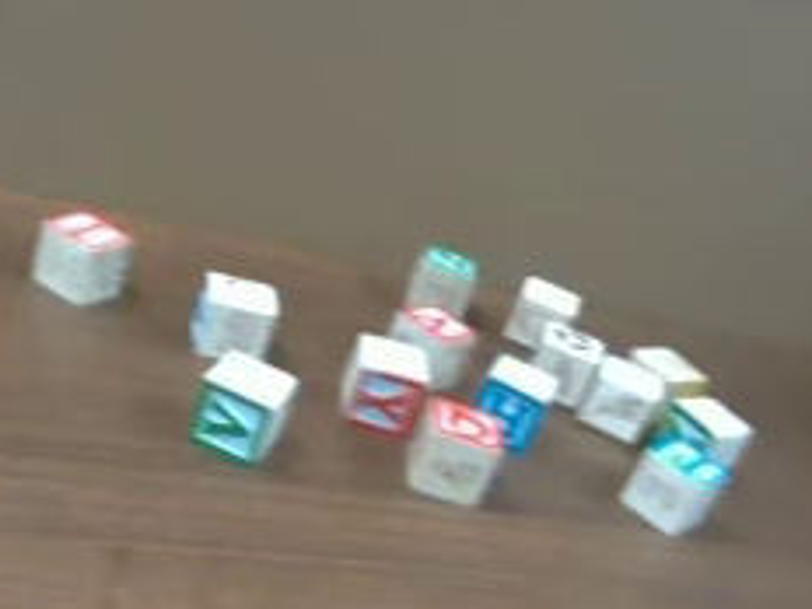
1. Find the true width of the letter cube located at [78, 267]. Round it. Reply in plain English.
The breadth of the letter cube located at [78, 267] is about 4 cm.
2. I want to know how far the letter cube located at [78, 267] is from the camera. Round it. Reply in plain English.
The depth of the letter cube located at [78, 267] is 51 cm.
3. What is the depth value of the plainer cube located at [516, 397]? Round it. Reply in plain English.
Along the camera's viewing axis, the plainer cube located at [516, 397] is 52 cm out.
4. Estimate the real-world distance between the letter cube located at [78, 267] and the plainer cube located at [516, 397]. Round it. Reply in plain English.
The segment joining the letter cube located at [78, 267] and the plainer cube located at [516, 397] has a length of 21 cm.
